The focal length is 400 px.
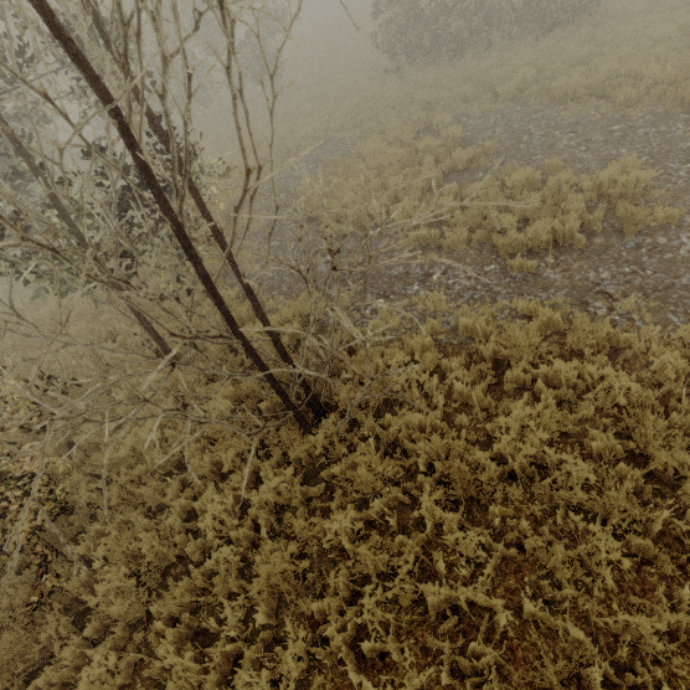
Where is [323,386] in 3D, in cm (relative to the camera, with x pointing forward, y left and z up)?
(633, 33, -68)

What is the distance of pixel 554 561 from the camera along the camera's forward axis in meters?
3.59

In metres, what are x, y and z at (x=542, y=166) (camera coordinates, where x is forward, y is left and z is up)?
(10.07, -5.03, 4.49)

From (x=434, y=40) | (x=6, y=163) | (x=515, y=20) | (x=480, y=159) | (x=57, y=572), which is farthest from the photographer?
(x=434, y=40)

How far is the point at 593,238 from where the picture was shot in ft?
24.3

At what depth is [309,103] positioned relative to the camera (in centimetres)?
2243

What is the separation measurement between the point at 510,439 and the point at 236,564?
11.9 feet

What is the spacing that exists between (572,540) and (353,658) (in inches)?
98.9

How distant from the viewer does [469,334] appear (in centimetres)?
652

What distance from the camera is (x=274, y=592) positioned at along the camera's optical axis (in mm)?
4433

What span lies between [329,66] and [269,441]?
32048 millimetres

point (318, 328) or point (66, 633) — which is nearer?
point (66, 633)

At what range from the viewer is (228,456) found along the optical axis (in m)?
5.45

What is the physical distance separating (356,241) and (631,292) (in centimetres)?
605

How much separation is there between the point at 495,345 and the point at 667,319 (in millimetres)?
2369

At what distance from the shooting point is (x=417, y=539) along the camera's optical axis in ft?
13.8

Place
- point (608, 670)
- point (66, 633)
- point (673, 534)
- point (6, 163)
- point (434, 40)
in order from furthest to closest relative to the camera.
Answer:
point (434, 40), point (6, 163), point (66, 633), point (673, 534), point (608, 670)

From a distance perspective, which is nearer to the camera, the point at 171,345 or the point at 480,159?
the point at 171,345

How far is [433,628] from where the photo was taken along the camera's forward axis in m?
3.79

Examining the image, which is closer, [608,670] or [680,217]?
[608,670]

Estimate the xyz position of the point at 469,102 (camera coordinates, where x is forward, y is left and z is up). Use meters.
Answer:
(15.67, -4.89, 9.40)

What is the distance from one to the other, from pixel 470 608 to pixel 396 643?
0.83 m

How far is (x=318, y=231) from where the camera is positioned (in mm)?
11241
